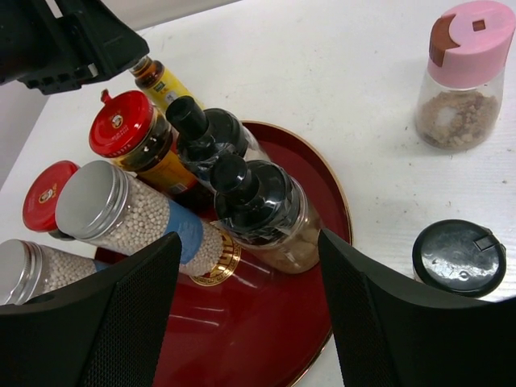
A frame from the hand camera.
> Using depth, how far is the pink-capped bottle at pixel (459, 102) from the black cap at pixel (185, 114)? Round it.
8 in
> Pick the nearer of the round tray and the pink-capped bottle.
the pink-capped bottle
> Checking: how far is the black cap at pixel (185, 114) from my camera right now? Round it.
9 in
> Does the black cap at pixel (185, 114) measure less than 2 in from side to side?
yes
